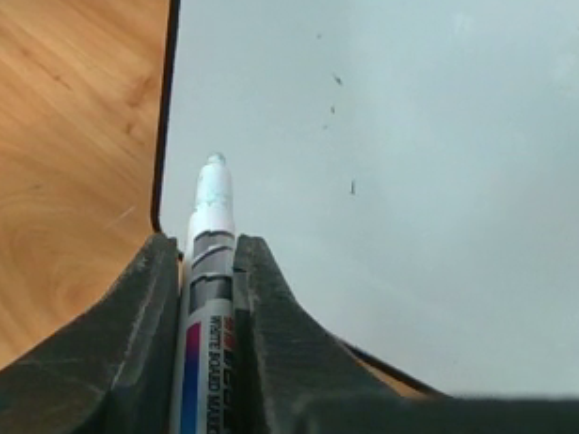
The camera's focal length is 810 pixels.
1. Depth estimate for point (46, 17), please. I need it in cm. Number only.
57.5
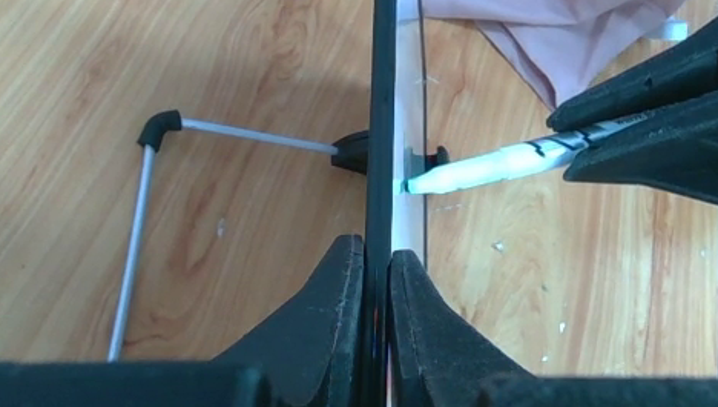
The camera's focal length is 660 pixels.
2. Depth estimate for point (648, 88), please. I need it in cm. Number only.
18.4
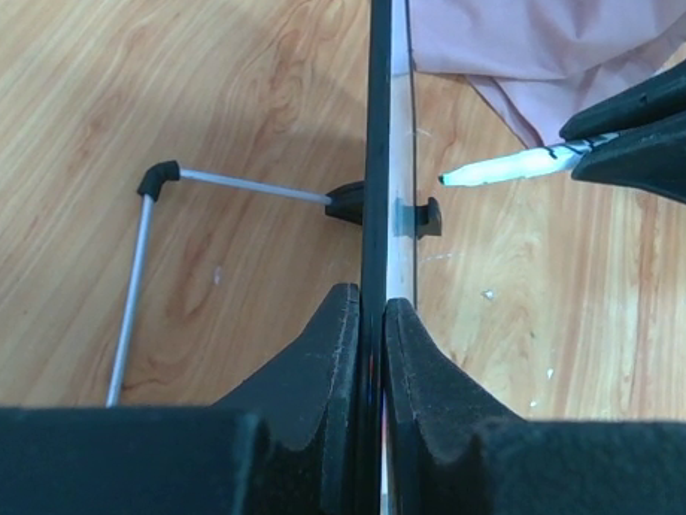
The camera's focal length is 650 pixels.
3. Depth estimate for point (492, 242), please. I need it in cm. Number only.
42.4
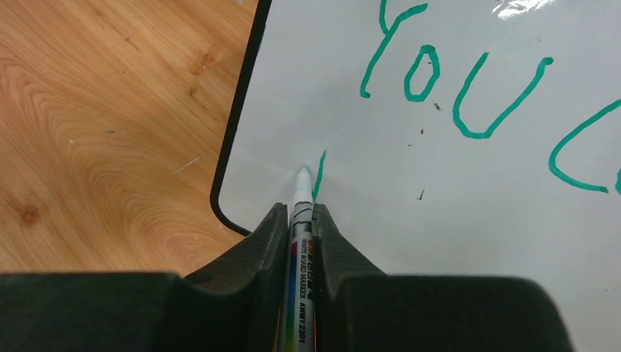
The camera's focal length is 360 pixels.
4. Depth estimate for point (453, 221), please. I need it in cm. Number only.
18.6
